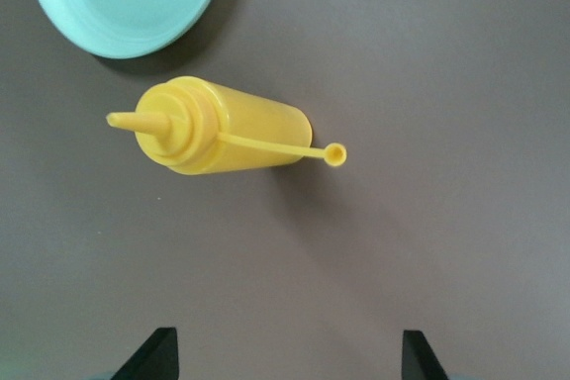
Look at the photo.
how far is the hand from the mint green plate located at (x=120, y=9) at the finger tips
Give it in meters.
0.330 meters.
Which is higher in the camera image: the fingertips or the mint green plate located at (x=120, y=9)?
The mint green plate located at (x=120, y=9).
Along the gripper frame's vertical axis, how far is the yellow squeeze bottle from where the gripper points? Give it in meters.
0.091 meters up.
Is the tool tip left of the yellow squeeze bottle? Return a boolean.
False
